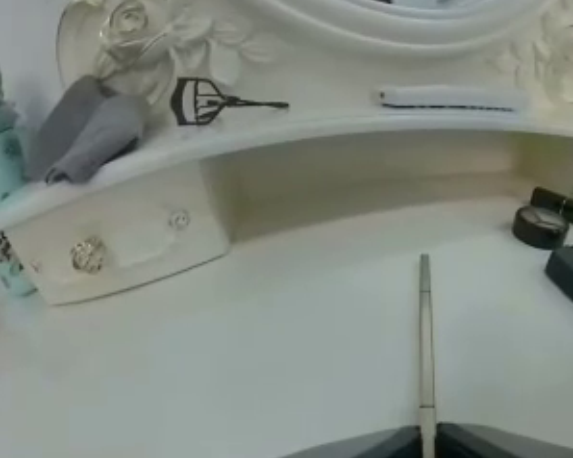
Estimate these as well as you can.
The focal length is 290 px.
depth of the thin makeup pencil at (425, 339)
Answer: Depth: 128 mm.
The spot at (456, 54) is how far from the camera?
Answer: About 269 mm.
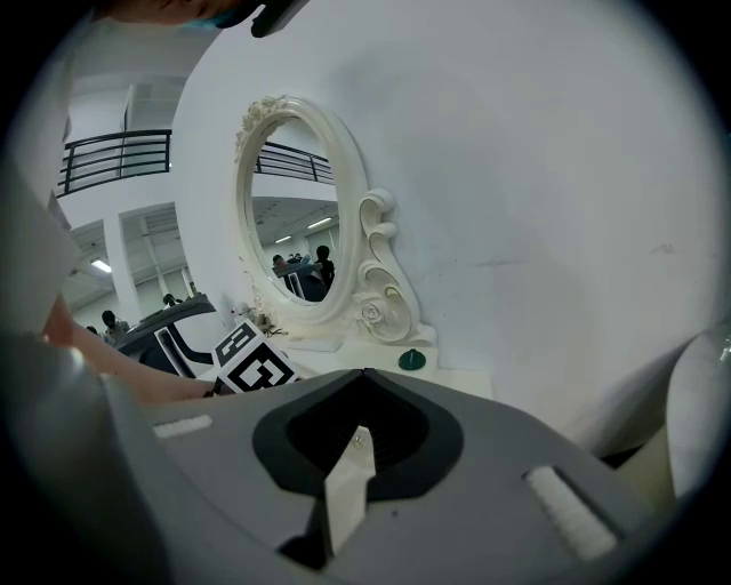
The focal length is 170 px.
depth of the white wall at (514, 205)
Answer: Depth: 214 mm.
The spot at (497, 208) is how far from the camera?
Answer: About 231 mm.
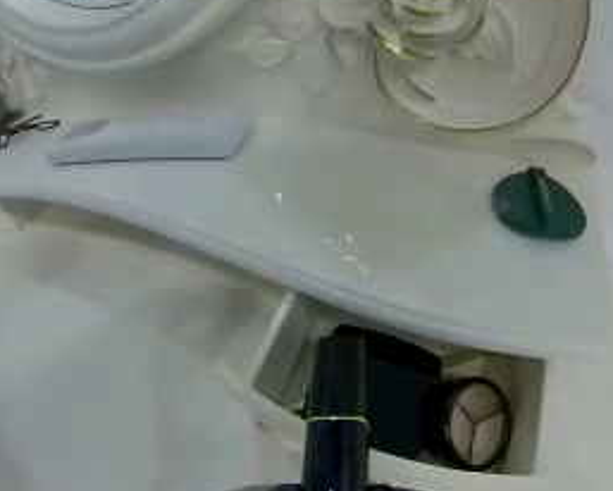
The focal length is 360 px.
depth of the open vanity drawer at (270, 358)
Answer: Depth: 175 mm.
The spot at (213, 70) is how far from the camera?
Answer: About 266 mm.
